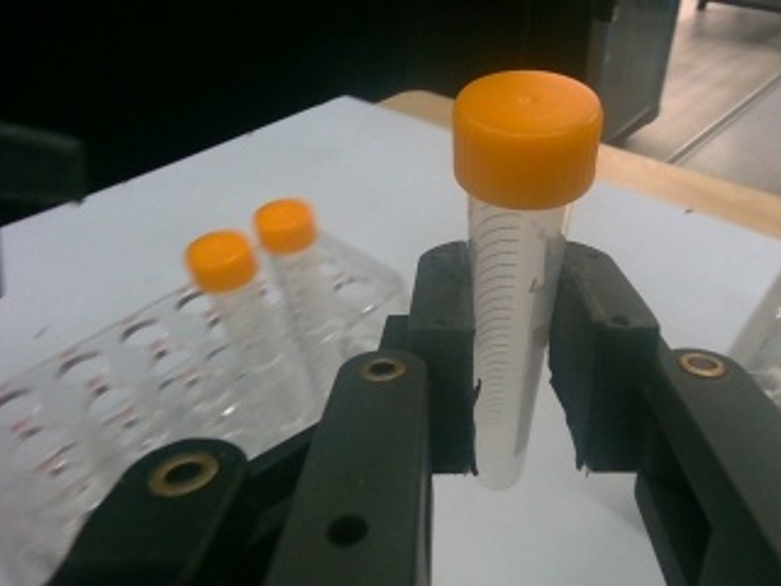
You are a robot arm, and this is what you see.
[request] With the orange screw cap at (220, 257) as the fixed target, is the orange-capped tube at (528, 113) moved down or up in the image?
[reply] Down
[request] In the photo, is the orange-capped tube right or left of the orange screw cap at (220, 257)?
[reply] Right
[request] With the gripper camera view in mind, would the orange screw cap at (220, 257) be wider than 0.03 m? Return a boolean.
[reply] False
